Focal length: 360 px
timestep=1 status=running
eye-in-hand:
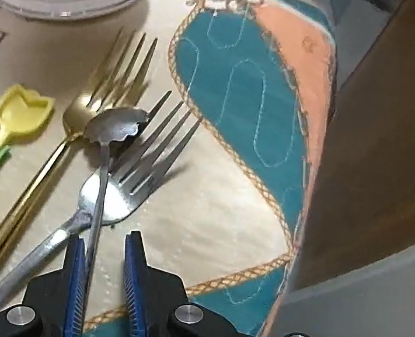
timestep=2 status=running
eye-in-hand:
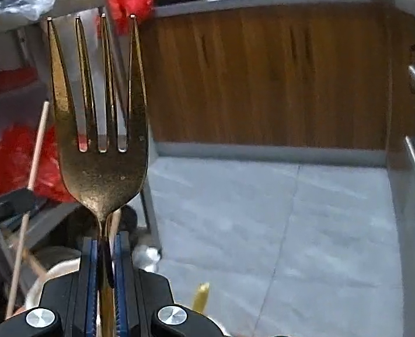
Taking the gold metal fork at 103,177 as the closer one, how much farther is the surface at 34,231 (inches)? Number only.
22.0
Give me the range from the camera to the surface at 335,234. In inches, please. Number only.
50.1
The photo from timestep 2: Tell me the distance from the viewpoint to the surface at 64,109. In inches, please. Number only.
4.6
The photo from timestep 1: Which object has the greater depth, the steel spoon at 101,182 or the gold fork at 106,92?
gold fork
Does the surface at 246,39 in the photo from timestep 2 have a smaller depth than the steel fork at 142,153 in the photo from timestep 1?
nope
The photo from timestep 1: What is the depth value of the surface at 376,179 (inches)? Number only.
18.4
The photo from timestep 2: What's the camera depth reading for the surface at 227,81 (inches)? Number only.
64.0
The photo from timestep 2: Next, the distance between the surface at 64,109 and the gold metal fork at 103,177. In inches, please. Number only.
1.1
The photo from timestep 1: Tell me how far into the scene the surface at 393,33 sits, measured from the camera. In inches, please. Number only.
19.8
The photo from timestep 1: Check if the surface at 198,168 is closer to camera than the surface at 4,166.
nope
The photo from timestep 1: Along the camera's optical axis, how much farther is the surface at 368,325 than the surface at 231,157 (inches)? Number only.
2.4
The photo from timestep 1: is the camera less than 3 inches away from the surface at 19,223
nope
